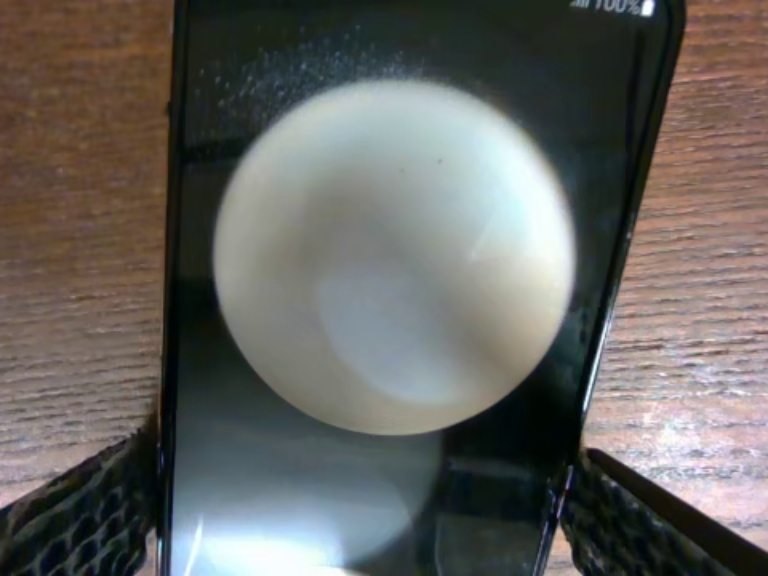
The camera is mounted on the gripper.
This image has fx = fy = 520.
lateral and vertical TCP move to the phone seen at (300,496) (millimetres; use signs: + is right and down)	(-12, 5)
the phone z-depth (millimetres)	96
